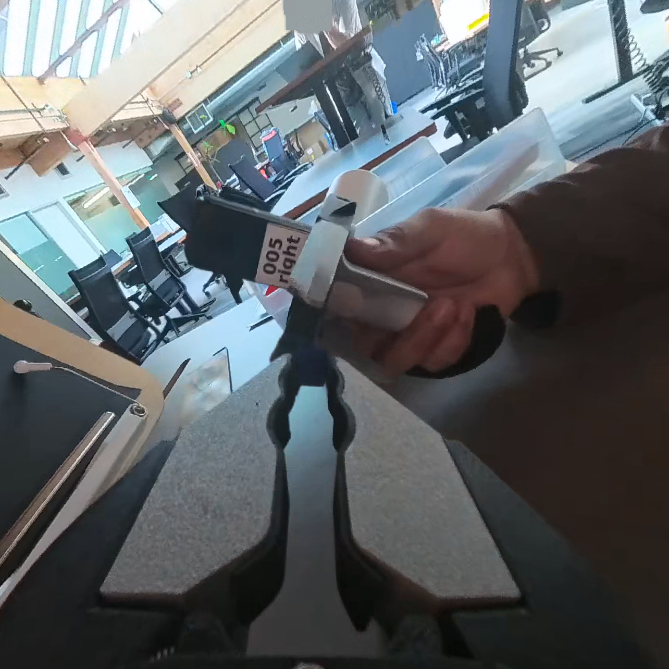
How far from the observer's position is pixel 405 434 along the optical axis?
0.095m

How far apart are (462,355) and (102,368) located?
288 mm

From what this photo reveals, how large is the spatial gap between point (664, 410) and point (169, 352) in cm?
74.8

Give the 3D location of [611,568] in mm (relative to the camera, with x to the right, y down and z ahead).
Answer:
(107, 92, 156)

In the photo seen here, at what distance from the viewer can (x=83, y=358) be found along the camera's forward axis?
0.342 m

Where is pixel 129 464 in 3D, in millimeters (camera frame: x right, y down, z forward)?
(-146, 93, 279)

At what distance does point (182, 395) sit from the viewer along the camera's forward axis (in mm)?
556

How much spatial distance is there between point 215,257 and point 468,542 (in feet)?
0.822

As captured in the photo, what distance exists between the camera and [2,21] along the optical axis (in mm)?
3952

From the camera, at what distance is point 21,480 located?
0.754ft

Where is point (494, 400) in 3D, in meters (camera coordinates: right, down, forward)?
(0.099, 0.044, 0.265)

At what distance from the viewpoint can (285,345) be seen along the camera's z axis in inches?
7.41

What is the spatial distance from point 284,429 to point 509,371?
0.217 m

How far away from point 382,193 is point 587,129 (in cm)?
321.4

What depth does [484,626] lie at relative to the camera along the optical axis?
0.183ft

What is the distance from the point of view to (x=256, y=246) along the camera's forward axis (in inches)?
11.30

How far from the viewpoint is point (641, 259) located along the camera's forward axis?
264 millimetres
